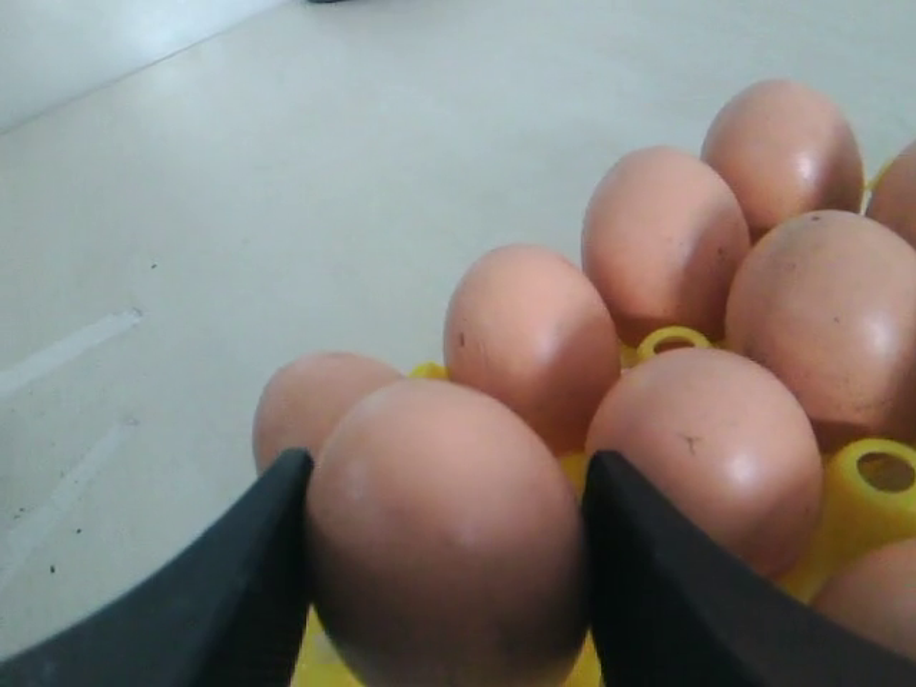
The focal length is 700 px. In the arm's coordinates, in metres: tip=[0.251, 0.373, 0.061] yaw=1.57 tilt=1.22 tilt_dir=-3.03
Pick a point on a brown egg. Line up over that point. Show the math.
Brown egg: at (445, 536)
Going straight down, the gripper lands at: (452, 501)
Gap right in the picture ≈ 0.006 m
Gap up in the picture ≈ -0.021 m
Picture right, in the arm's axes = (cos(yaw), sin(yaw)) = (cos(1.57), sin(1.57)) = (0.001, 1.000)
Picture up, in the arm's axes = (-sin(yaw), cos(yaw)) = (-1.000, 0.001)
Move = gap right × picture right + gap up × picture up = 0.006 × (0.001, 1.000) + (-0.021) × (-1.000, 0.001) = (0.021, 0.006) m
Goal = tip + move = (0.251, 0.373) + (0.021, 0.006) = (0.272, 0.379) m
Distance to move = √(0.021² + 0.006²) = 0.022 m
Lined up before the move (within 0.02 m)? 0.022 ≥ 0.02, so no
